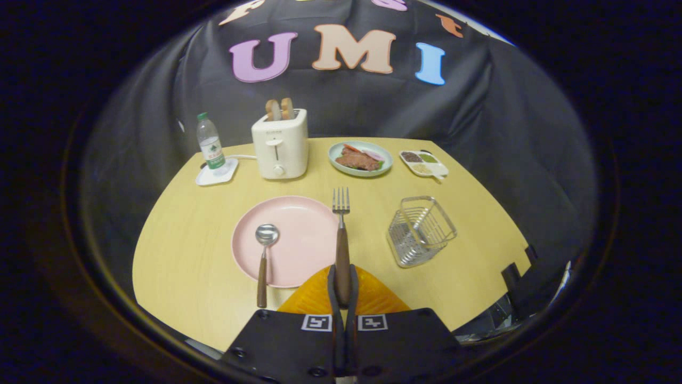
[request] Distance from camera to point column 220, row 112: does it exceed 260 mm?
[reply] Yes
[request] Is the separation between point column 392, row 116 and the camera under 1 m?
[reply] Yes
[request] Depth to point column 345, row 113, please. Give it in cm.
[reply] Looks like 70.8 cm.
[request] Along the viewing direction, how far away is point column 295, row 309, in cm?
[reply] That's 7.6 cm.
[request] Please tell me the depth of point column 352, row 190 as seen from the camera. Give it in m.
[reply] Point column 352, row 190 sits about 0.453 m away.
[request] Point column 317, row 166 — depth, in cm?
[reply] Roughly 52.7 cm.
